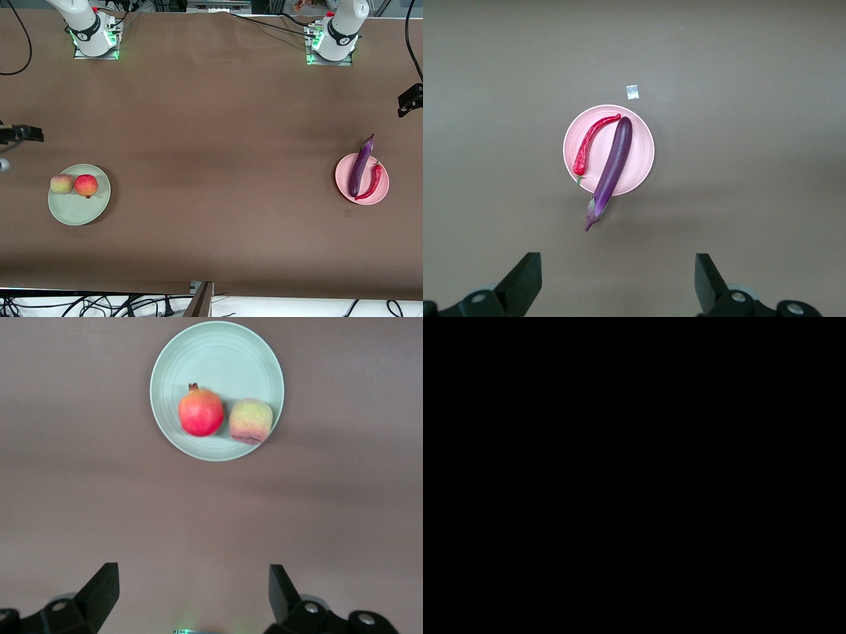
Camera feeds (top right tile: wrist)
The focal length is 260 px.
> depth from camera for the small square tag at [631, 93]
0.576 meters.
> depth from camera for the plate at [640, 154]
0.575 meters.
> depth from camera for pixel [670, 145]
0.583 meters.
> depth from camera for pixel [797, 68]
0.558 meters.
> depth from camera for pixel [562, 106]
0.584 meters.
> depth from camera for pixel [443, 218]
0.619 meters.
